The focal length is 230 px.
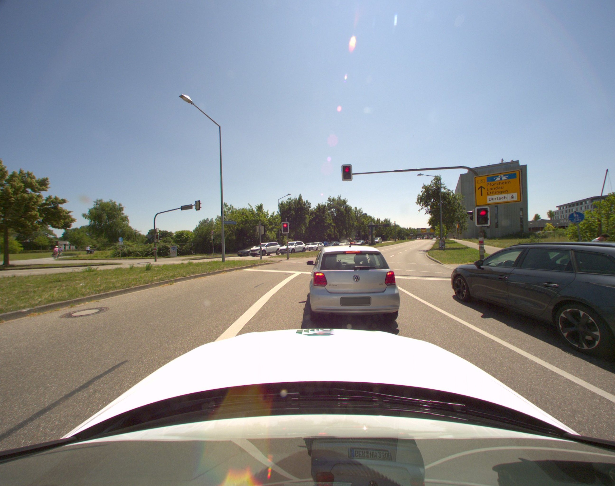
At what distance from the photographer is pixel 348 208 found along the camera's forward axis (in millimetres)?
61083

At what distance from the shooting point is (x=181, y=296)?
6.65 meters

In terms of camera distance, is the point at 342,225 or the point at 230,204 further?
the point at 342,225

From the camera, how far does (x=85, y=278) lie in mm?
9184

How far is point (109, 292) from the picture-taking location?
683 cm

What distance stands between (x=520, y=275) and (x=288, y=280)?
23.1 feet

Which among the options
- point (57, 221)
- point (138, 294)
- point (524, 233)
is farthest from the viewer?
point (524, 233)

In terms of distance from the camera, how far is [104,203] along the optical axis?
1795 inches

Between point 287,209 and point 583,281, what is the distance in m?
43.9

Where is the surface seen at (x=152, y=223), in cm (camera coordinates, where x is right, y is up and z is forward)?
(-1769, 198, 2560)

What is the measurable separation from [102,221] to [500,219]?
109428 millimetres

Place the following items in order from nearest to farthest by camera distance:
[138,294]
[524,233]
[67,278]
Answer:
[138,294], [67,278], [524,233]

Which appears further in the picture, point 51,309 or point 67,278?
point 67,278

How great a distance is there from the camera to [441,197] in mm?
32850

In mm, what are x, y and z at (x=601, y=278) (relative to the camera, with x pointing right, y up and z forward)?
(3589, -445, 2848)

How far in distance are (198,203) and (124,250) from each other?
20536mm

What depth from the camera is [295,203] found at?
147 ft

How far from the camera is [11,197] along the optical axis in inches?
808

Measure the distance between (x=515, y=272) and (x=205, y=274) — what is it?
11.0m

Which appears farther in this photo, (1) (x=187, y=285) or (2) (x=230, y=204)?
(2) (x=230, y=204)

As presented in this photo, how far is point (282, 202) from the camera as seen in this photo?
44508 mm

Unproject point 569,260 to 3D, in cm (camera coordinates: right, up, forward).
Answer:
(372, -26, 332)

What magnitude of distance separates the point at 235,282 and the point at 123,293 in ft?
11.2
